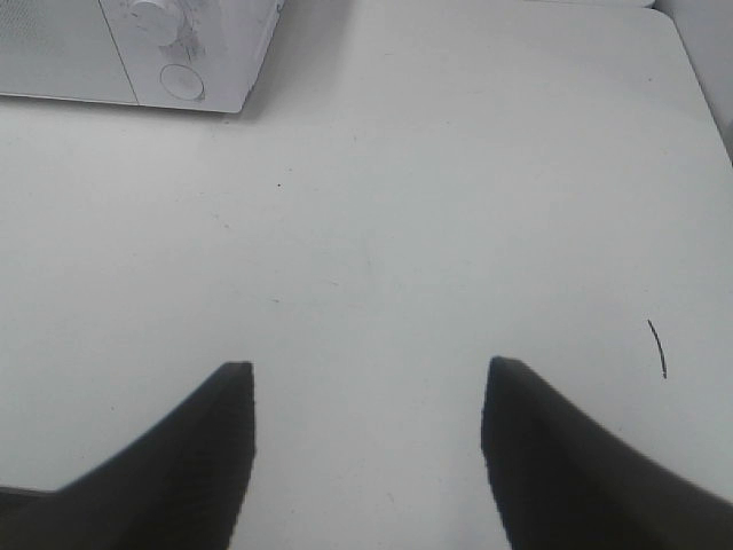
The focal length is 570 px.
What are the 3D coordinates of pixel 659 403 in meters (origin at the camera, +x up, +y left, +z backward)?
(-0.097, -0.189, -0.373)

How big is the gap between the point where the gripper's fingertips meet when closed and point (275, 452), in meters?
0.25

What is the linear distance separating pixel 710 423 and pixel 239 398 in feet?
1.19

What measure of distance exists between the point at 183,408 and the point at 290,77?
1.663 ft

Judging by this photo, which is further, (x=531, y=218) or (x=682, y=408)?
(x=531, y=218)

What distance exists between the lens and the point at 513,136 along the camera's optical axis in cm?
51.8

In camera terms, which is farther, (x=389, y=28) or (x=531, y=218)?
(x=389, y=28)

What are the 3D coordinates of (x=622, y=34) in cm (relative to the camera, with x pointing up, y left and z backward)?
(23.2, -27.2, -61.5)

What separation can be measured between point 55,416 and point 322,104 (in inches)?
13.21

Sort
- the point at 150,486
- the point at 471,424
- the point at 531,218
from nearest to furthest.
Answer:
1. the point at 150,486
2. the point at 471,424
3. the point at 531,218

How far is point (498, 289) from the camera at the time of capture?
421mm

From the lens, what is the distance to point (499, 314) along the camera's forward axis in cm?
40.9

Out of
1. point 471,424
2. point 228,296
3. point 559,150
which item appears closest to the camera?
point 471,424

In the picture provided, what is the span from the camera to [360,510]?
33.2cm

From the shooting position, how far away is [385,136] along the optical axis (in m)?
0.52

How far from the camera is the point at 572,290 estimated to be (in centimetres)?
42.2

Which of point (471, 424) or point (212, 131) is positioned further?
point (212, 131)

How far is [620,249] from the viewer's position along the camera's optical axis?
0.45m

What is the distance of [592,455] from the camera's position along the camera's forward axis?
0.08 meters

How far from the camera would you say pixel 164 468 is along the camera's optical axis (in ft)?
0.25

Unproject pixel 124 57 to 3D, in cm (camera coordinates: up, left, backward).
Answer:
(15.8, 19.5, -46.6)

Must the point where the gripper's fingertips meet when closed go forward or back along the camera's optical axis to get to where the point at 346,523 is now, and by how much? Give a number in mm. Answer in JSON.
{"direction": "forward", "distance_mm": 208}

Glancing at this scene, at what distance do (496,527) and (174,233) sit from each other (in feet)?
1.00

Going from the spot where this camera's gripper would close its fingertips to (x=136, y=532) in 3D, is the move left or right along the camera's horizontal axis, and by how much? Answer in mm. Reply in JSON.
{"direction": "left", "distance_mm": 25}

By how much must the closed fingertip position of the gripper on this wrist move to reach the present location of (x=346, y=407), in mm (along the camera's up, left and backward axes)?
(-67, 13, -247)

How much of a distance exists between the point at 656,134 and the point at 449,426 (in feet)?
1.13

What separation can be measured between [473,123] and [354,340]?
0.814 ft
